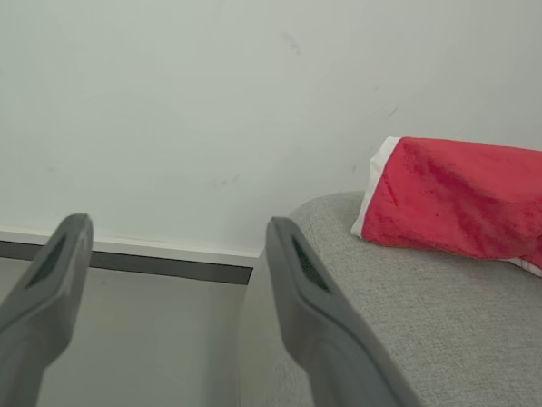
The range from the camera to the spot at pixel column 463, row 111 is 70.2 cm.
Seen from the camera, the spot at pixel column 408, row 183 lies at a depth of 38.2 cm.
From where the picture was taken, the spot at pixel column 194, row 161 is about 70.1 cm away.
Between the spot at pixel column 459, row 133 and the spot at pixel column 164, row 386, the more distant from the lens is the spot at pixel column 459, row 133.
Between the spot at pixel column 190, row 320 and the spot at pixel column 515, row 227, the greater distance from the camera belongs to the spot at pixel column 190, row 320.
